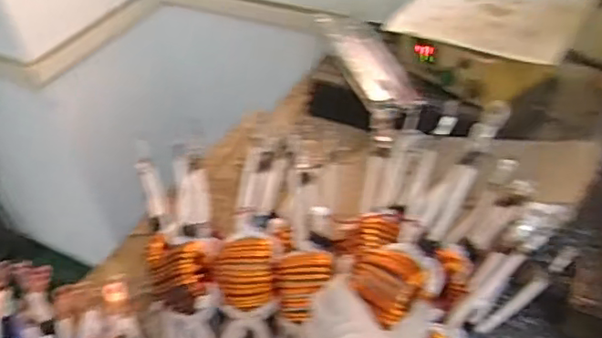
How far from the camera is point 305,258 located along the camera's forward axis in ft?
2.187

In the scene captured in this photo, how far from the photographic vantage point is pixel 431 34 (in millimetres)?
924

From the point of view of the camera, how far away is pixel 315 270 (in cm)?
65.9

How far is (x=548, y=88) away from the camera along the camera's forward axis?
39.64 inches

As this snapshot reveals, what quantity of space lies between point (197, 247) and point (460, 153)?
0.316 meters

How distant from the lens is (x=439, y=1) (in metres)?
1.020

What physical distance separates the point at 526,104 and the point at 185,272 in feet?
2.151

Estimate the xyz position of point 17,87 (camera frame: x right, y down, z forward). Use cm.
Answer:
(-61.3, -17.3, 135.4)

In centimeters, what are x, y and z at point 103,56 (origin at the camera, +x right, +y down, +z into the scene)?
(-43.5, -24.5, 137.8)

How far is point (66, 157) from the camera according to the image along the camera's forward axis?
1.446 meters

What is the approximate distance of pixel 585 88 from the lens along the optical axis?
0.978 meters

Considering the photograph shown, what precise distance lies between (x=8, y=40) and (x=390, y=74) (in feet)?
2.553

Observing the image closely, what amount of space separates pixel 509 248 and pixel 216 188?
1.526 feet

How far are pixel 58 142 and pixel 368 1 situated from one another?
0.773m

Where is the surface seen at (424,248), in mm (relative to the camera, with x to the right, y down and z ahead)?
(120, 77, 572)

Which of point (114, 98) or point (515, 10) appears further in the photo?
point (114, 98)

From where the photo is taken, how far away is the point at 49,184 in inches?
60.73

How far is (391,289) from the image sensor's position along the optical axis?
0.534 metres

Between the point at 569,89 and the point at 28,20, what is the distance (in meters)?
1.048
